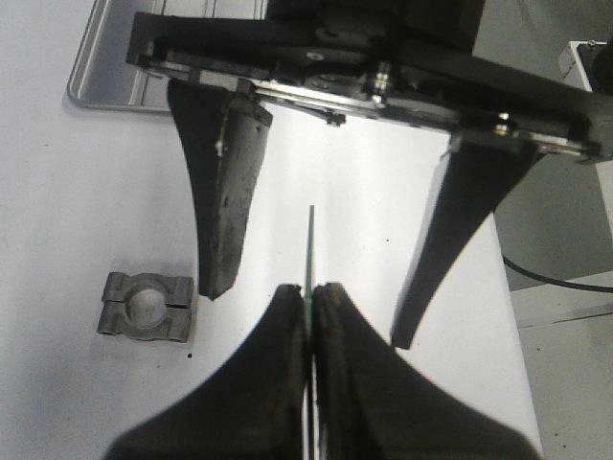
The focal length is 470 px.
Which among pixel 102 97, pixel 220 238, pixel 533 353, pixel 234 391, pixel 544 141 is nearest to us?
pixel 234 391

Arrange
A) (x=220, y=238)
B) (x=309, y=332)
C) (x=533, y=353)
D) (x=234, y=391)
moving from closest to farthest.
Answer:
(x=234, y=391)
(x=309, y=332)
(x=220, y=238)
(x=533, y=353)

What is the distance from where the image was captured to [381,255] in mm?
331

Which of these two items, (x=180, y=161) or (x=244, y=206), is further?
(x=180, y=161)

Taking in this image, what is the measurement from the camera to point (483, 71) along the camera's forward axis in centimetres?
13.6

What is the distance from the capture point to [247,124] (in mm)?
163

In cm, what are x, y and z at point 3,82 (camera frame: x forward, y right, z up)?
(37.4, -24.0, 9.9)

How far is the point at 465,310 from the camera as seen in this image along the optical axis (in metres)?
0.317

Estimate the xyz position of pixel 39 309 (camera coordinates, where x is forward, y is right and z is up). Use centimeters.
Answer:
(29.5, -16.6, -6.2)

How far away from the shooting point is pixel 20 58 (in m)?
0.387

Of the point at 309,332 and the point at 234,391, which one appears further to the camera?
the point at 309,332

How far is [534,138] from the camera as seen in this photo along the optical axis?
0.457 feet

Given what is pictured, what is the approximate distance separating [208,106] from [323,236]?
0.195 meters

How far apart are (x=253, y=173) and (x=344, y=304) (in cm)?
9.3

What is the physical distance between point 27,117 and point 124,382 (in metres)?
0.218

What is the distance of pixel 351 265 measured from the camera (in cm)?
32.6

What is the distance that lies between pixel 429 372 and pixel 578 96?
20.7 cm

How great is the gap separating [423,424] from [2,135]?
387 mm

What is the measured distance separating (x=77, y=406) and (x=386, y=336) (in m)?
0.188

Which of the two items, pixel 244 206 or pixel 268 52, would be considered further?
pixel 244 206

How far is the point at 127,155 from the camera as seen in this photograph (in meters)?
0.353

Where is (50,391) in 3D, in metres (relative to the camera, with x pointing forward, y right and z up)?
(0.274, -0.148, -0.106)

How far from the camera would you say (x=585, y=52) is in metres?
0.437
